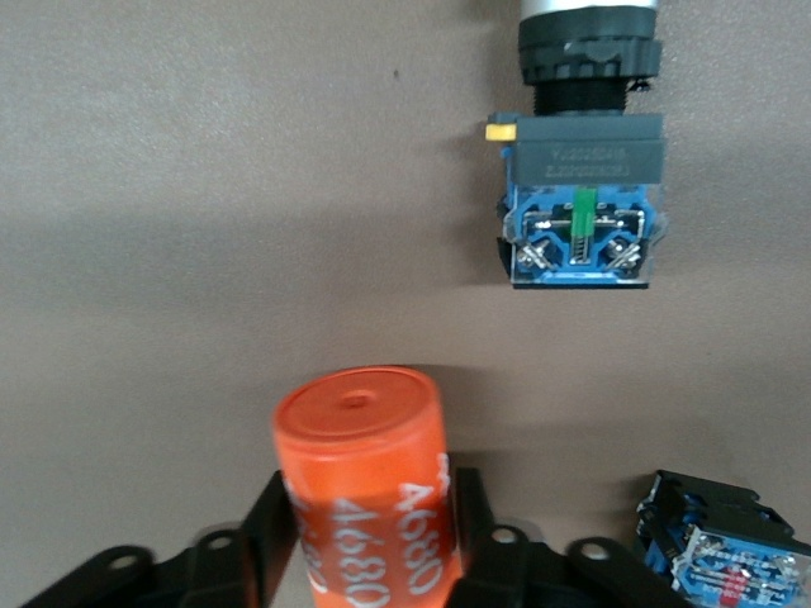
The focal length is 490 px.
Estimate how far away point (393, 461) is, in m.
0.119
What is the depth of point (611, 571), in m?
0.100
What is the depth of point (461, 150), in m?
0.136
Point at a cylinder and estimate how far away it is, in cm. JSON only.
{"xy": [359, 433], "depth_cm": 12.0}
